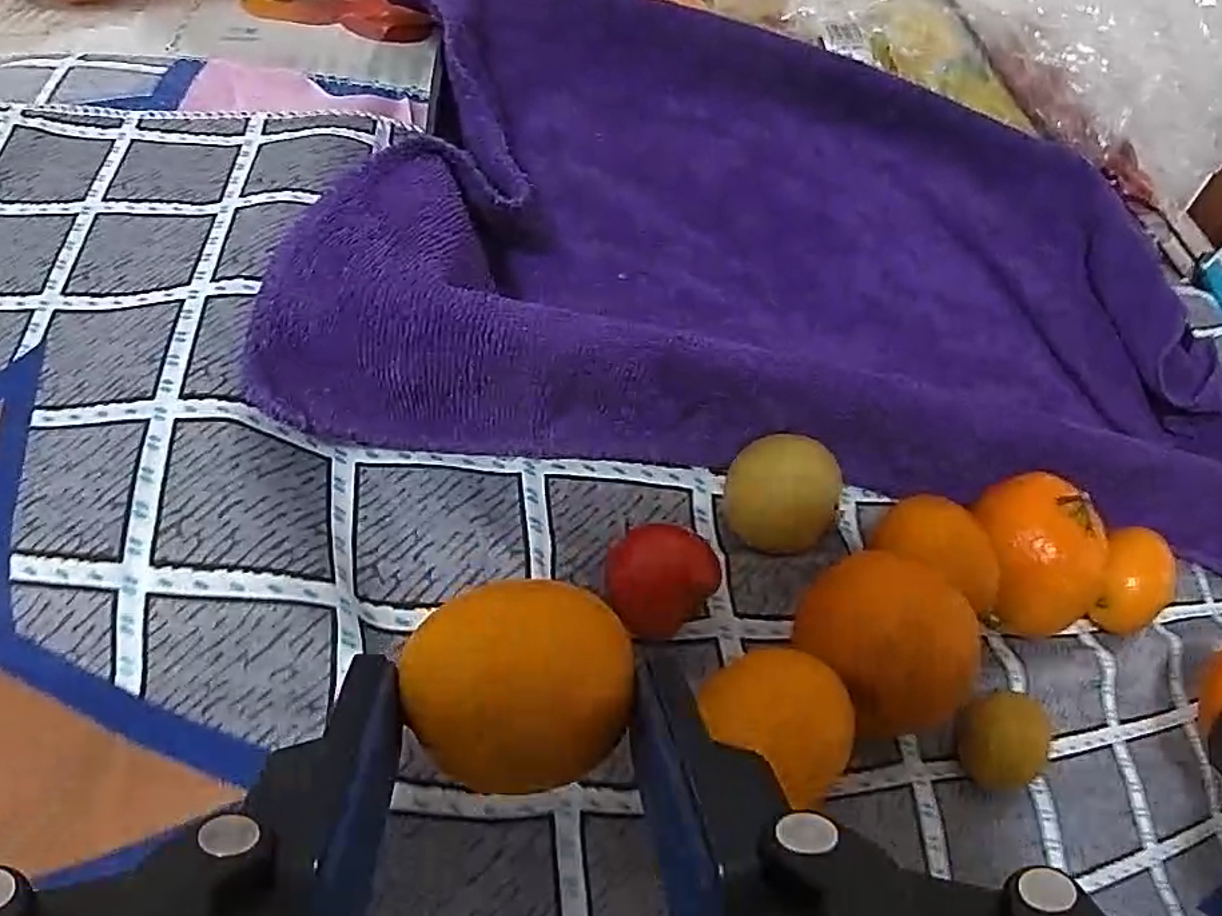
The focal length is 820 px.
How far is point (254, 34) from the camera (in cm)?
27.8
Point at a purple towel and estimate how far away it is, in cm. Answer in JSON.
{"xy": [687, 233], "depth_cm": 24.8}
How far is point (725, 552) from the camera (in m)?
0.186
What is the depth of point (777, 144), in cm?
30.3
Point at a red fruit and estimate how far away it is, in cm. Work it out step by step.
Position in the image: (657, 577)
Edge pixels: (625, 536), (694, 616)
Size in the image = sqrt((694 - 625)^2 + (616 - 536)^2) = 106 px
Actual size ≈ 2.1 cm
Distance from the camera = focal length * actual size / size in the image = 820 * 2.1 / 106 = 16.2 cm
